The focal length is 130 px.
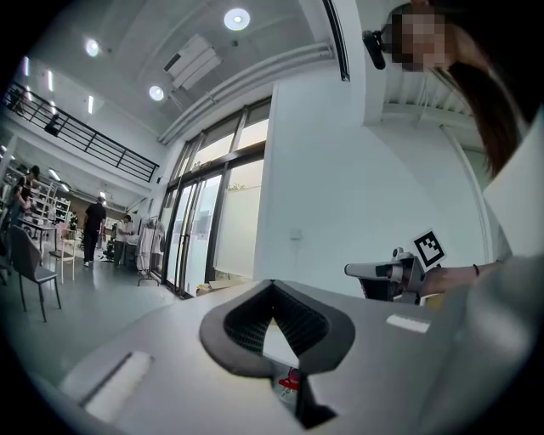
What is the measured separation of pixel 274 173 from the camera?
1.373 m

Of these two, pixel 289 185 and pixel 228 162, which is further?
pixel 228 162

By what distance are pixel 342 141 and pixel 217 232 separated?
6.989 ft

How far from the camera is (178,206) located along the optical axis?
116.72 inches

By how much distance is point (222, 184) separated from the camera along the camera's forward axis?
2221 mm

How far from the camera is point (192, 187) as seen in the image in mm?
2845

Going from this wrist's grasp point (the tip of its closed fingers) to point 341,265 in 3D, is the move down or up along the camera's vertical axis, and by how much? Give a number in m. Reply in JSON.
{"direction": "down", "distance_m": 0.315}

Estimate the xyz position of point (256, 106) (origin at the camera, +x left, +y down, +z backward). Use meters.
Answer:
(0.392, -3.031, -2.883)

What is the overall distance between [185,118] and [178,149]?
117.6cm

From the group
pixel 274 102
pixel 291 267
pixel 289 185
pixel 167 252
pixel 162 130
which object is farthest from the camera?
pixel 162 130

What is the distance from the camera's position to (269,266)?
109.8cm

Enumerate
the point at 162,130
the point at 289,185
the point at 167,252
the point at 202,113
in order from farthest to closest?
the point at 162,130 > the point at 202,113 > the point at 167,252 > the point at 289,185

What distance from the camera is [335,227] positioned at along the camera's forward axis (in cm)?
95.3

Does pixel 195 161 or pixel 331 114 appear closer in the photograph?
pixel 331 114

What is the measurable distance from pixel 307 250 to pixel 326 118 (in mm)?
1567

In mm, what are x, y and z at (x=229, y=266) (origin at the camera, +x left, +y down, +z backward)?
(592, 732, -1753)

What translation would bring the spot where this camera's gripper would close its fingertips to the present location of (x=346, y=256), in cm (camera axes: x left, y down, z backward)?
(-55.9, 24.6, -74.5)

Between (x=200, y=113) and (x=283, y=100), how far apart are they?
3.231 m

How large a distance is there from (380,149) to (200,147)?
14.845 feet

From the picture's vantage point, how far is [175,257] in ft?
7.953

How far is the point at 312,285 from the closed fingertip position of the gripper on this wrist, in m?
0.979

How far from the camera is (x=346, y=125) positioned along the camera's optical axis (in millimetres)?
1141

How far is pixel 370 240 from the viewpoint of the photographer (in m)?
0.807

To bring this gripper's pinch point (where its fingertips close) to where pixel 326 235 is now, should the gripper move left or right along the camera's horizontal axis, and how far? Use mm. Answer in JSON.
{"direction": "right", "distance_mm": 439}

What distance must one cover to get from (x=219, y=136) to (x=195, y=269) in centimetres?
346.6

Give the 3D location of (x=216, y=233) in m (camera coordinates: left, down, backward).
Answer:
(0.888, 0.278, -1.997)

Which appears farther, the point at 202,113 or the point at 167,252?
the point at 202,113
